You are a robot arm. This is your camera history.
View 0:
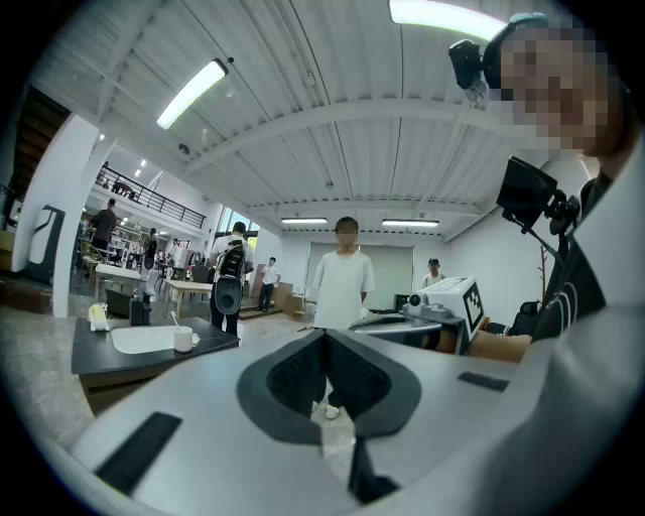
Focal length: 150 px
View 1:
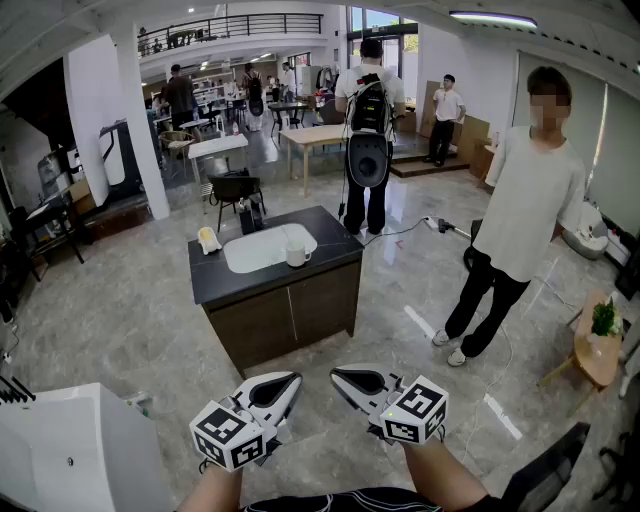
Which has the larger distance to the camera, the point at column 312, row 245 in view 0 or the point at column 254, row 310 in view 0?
the point at column 312, row 245 in view 0

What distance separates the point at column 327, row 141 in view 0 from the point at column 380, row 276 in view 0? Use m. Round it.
3.7 metres

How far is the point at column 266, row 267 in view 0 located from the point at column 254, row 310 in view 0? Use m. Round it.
1.3 metres

